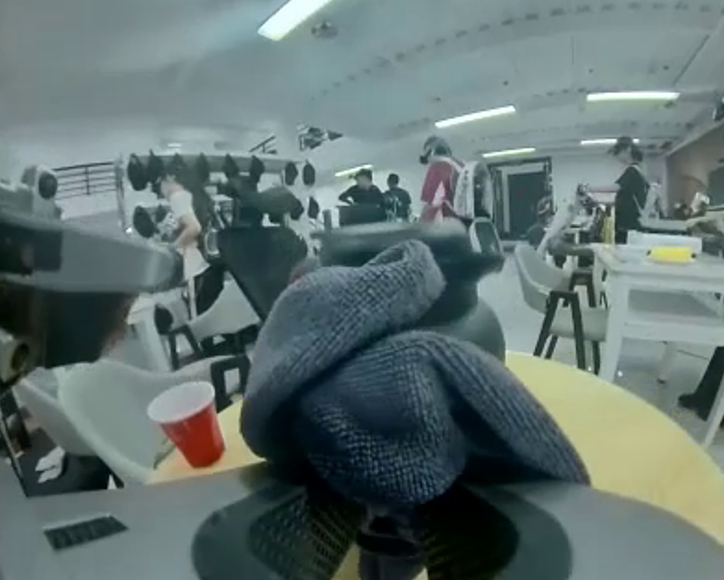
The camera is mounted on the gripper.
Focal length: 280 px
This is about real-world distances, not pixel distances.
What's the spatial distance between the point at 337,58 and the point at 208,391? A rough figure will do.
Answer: ~3.7 m
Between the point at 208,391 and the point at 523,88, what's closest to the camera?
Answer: the point at 208,391
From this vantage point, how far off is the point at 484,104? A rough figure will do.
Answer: ~4.1 m
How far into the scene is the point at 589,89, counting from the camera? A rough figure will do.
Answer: ~3.0 m
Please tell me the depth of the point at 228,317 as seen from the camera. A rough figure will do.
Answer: ~1.4 m
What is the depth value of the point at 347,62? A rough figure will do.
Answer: ~2.8 m
